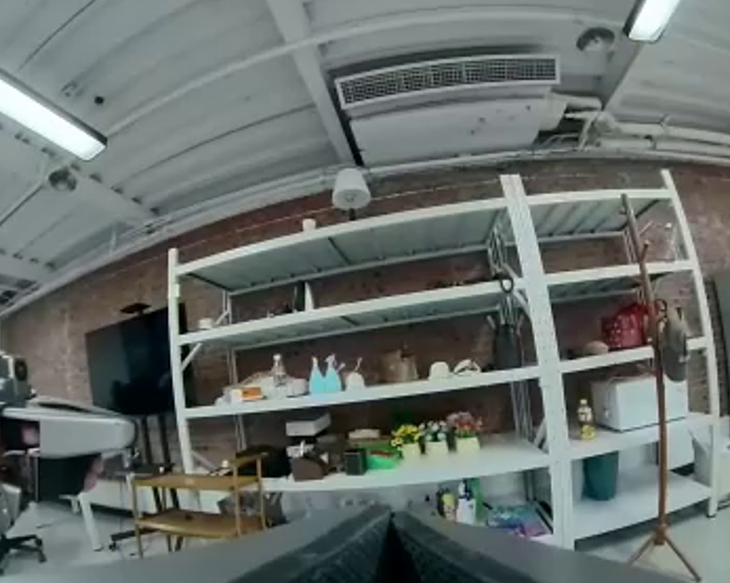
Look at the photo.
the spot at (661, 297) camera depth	178.0 cm.
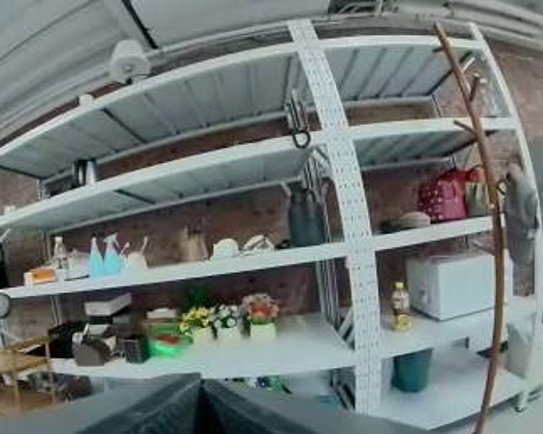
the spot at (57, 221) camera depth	126.5 cm.
